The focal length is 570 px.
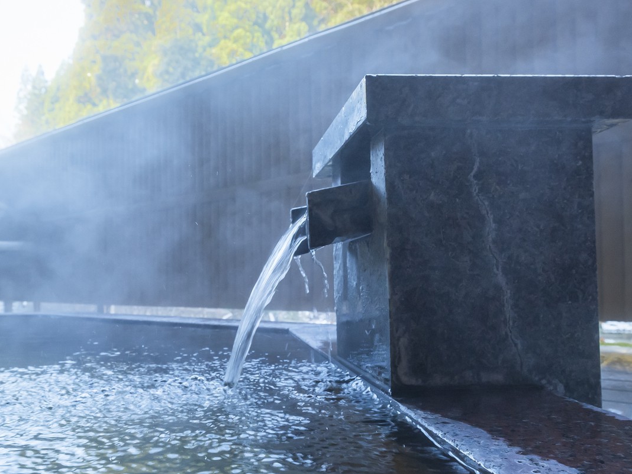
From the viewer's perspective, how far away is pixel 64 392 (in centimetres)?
145

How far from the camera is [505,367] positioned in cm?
140

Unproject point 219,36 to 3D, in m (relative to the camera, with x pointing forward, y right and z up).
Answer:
(14.91, -2.52, 5.13)

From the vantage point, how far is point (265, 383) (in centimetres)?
160

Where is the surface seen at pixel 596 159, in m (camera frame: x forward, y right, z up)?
(3.21, 1.47, 0.40)

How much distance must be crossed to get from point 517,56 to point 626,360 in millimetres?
1821

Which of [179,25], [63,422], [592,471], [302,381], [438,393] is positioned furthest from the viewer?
[179,25]

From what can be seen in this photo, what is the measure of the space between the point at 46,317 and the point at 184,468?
4126mm

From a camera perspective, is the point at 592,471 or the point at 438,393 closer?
the point at 592,471

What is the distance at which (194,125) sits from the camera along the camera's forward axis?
17.9 feet

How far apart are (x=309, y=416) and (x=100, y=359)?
1209 millimetres

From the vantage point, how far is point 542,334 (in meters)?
1.42

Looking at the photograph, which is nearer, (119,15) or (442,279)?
(442,279)

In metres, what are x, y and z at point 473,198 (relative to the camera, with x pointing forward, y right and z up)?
(1.43, 0.38, 0.09)

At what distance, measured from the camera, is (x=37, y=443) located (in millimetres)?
981

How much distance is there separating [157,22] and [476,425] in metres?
17.8

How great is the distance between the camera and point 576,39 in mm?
3413

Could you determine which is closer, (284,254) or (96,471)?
(96,471)

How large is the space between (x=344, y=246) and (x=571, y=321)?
2.73ft

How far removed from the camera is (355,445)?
100 cm

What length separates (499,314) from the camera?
4.62 ft

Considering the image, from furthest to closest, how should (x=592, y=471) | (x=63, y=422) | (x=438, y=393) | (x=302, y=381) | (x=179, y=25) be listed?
1. (x=179, y=25)
2. (x=302, y=381)
3. (x=438, y=393)
4. (x=63, y=422)
5. (x=592, y=471)

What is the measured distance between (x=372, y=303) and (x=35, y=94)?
23047mm
